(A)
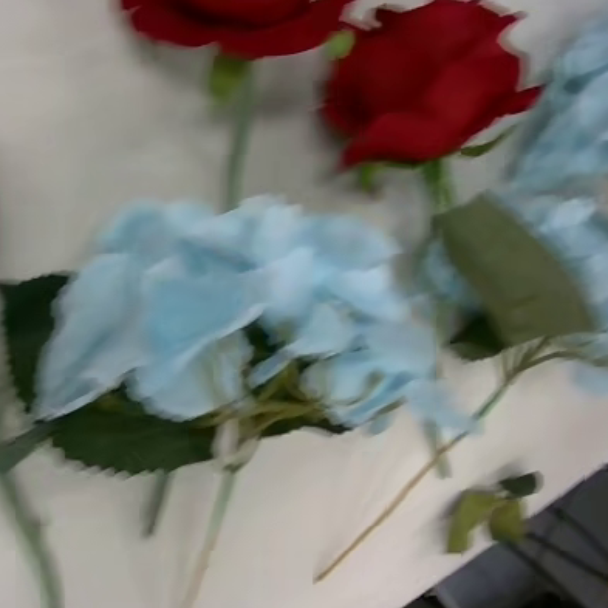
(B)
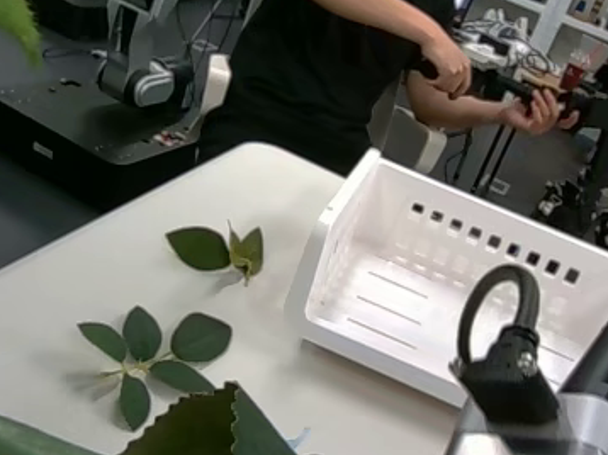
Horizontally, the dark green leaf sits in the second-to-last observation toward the right.
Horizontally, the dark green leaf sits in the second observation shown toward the left.
